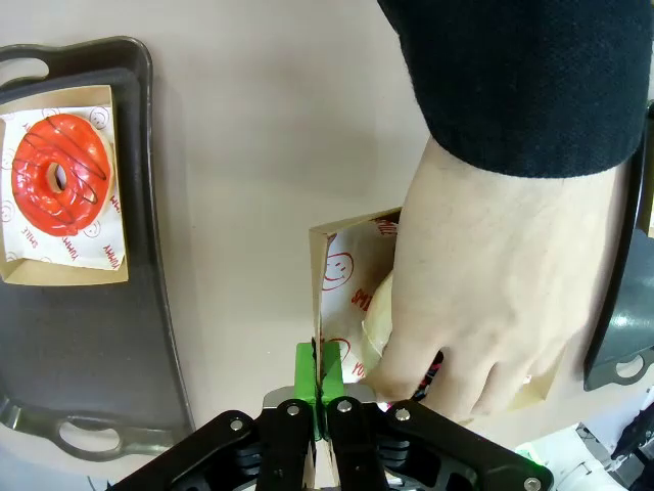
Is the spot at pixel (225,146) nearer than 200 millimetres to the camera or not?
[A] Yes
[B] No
B
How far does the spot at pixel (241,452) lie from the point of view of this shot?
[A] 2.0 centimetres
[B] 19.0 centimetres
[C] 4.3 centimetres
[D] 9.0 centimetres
D
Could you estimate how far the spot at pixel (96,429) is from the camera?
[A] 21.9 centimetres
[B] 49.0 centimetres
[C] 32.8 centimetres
C
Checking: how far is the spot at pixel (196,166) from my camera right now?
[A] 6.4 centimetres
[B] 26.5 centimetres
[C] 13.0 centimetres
B
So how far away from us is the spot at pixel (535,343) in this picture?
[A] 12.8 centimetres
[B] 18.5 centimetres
A
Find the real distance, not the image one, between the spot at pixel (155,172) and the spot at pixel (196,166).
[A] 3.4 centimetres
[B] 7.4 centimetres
A
